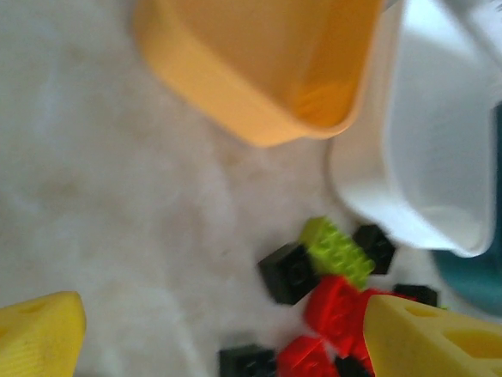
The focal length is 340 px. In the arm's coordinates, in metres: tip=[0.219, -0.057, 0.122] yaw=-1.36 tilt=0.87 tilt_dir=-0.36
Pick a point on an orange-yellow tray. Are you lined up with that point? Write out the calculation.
Orange-yellow tray: at (270, 56)
Spot straight below the gripper: (113, 290)
Error right in the picture ≈ 0.113 m
Error up in the picture ≈ 0.187 m
Picture right, in the arm's axes = (cos(yaw), sin(yaw)) = (cos(-1.36), sin(-1.36)) = (0.209, -0.978)
Picture up, in the arm's axes = (-sin(yaw), cos(yaw)) = (0.978, 0.209)
Move = error right × picture right + error up × picture up = 0.113 × (0.209, -0.978) + 0.187 × (0.978, 0.209) = (0.207, -0.071) m
Target = tip + move = (0.219, -0.057) + (0.207, -0.071) = (0.426, -0.128) m
Distance to move = √(0.207² + (-0.071)²) = 0.219 m
Lined up (within 0.02 m)? 0.219 ≥ 0.02, so no
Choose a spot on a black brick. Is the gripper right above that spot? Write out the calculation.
Black brick: at (289, 273)
Spot straight below the gripper: (113, 290)
Error right in the picture ≈ 0.109 m
Error up in the picture ≈ 0.009 m
Picture right, in the arm's axes = (cos(yaw), sin(yaw)) = (cos(-1.36), sin(-1.36)) = (0.209, -0.978)
Picture up, in the arm's axes = (-sin(yaw), cos(yaw)) = (0.978, 0.209)
Move = error right × picture right + error up × picture up = 0.109 × (0.209, -0.978) + 0.009 × (0.978, 0.209) = (0.032, -0.105) m
Target = tip + move = (0.219, -0.057) + (0.032, -0.105) = (0.251, -0.162) m
Distance to move = √(0.032² + (-0.105)²) = 0.110 m
Lined up (within 0.02 m)? 0.110 ≥ 0.02, so no
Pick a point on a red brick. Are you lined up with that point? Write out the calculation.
Red brick: at (335, 305)
Spot straight below the gripper: (113, 290)
Error right in the picture ≈ 0.155 m
Error up in the picture ≈ -0.013 m
Picture right, in the arm's axes = (cos(yaw), sin(yaw)) = (cos(-1.36), sin(-1.36)) = (0.209, -0.978)
Picture up, in the arm's axes = (-sin(yaw), cos(yaw)) = (0.978, 0.209)
Move = error right × picture right + error up × picture up = 0.155 × (0.209, -0.978) + (-0.013) × (0.978, 0.209) = (0.020, -0.154) m
Target = tip + move = (0.219, -0.057) + (0.020, -0.154) = (0.239, -0.211) m
Distance to move = √(0.020² + (-0.154)²) = 0.155 m
Lined up (within 0.02 m)? 0.155 ≥ 0.02, so no
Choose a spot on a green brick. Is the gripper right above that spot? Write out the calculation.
Green brick: at (339, 249)
Spot straight below the gripper: (113, 290)
Error right in the picture ≈ 0.163 m
Error up in the picture ≈ 0.027 m
Picture right, in the arm's axes = (cos(yaw), sin(yaw)) = (cos(-1.36), sin(-1.36)) = (0.209, -0.978)
Picture up, in the arm's axes = (-sin(yaw), cos(yaw)) = (0.978, 0.209)
Move = error right × picture right + error up × picture up = 0.163 × (0.209, -0.978) + 0.027 × (0.978, 0.209) = (0.060, -0.154) m
Target = tip + move = (0.219, -0.057) + (0.060, -0.154) = (0.279, -0.211) m
Distance to move = √(0.060² + (-0.154)²) = 0.165 m
Lined up (within 0.02 m)? 0.165 ≥ 0.02, so no
